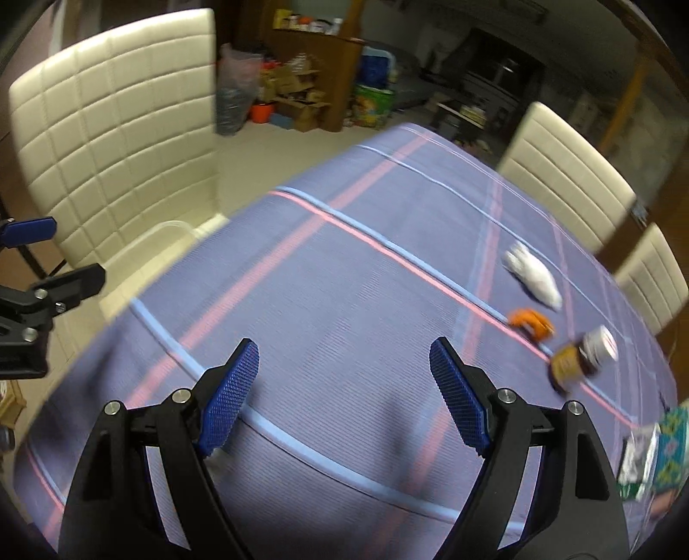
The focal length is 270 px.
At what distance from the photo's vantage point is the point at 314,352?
0.159 m

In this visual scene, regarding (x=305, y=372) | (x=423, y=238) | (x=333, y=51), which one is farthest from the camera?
(x=333, y=51)

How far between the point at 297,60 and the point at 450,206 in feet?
7.045

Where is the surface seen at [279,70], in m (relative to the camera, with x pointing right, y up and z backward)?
(-0.508, 1.622, -1.594)

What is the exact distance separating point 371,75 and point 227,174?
5.758 ft

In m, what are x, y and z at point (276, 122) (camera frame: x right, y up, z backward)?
(-0.575, 1.312, -1.951)

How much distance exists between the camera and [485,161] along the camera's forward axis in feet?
8.924

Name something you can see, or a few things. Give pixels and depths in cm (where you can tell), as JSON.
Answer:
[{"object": "crumpled white tissue", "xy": [534, 280], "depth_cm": 23.1}, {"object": "white lid", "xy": [600, 345]}, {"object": "green patterned packet", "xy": [659, 457]}, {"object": "desk", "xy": [345, 302], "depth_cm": 18.6}, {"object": "orange scrap", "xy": [532, 324], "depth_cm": 19.9}]

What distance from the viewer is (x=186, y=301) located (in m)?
0.156

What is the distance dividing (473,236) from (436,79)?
5722 millimetres

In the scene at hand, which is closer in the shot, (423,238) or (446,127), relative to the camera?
(423,238)

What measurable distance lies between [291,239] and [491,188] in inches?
14.02

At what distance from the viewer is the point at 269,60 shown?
165.8cm

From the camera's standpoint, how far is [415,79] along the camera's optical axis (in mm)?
3636

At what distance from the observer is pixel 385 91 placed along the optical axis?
2066 millimetres

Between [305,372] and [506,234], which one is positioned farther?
[506,234]

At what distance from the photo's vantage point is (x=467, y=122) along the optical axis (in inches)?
98.43

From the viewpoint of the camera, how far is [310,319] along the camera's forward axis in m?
0.171
